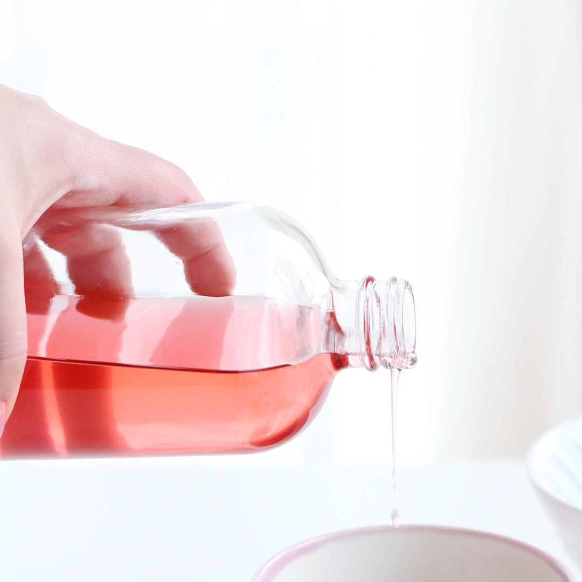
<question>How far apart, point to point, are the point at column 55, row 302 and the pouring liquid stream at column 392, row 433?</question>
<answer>10.9 centimetres</answer>
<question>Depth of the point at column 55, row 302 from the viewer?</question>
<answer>50.2 centimetres</answer>
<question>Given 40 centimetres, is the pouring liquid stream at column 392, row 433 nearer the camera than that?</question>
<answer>nope</answer>
